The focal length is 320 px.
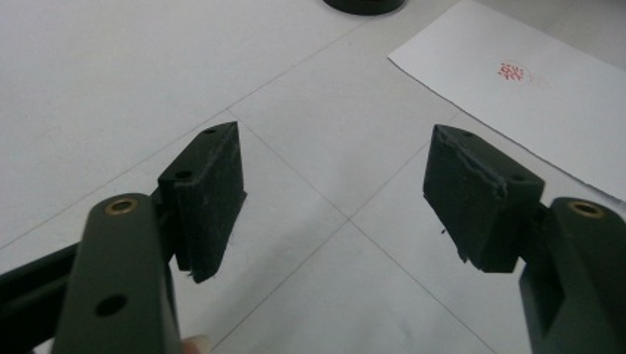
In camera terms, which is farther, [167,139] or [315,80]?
[315,80]

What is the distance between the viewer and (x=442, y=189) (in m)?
0.10

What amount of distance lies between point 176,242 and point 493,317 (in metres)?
0.12

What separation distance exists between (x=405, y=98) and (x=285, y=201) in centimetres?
9.5

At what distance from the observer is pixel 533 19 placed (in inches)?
9.06

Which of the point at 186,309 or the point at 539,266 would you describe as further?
the point at 186,309

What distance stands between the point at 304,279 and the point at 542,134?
151 mm

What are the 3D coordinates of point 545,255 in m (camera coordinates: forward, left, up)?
(0.067, -0.049, -0.017)

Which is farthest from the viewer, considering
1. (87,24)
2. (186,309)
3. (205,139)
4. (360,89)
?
(87,24)

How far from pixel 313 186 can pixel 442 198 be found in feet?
0.22

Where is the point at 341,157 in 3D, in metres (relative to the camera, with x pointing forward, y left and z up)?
(0.162, -0.015, 0.010)

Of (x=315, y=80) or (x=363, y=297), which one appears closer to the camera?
(x=363, y=297)

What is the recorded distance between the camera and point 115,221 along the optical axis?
0.07m

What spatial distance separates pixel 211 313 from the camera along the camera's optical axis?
121mm

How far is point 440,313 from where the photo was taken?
124 millimetres

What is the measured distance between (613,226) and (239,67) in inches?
7.24

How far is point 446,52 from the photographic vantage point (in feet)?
0.68

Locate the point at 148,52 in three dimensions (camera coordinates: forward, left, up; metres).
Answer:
(0.198, 0.102, 0.077)

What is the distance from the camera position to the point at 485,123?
17.7 cm

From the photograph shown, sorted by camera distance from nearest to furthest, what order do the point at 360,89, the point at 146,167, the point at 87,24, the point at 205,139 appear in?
the point at 205,139, the point at 146,167, the point at 360,89, the point at 87,24

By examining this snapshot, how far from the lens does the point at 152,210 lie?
0.07 m

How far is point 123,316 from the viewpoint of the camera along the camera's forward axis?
0.152 feet

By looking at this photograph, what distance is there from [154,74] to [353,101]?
0.389 ft
